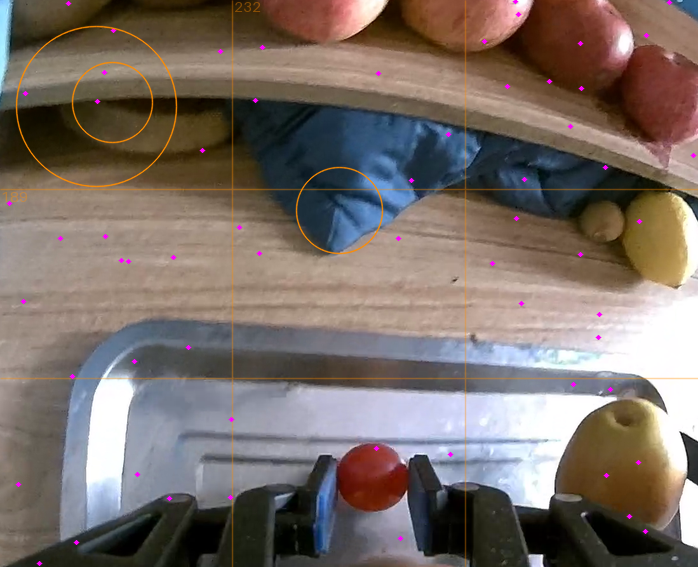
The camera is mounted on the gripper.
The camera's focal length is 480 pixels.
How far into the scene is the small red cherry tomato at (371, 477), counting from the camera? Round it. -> 13 cm, roughly.
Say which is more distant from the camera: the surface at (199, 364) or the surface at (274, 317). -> The surface at (274, 317), by depth.
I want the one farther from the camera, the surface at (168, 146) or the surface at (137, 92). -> That's the surface at (168, 146).
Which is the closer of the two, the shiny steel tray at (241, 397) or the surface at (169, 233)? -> The nearer one is the shiny steel tray at (241, 397).
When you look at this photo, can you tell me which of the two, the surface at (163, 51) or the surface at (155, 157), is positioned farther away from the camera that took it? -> The surface at (155, 157), by depth.
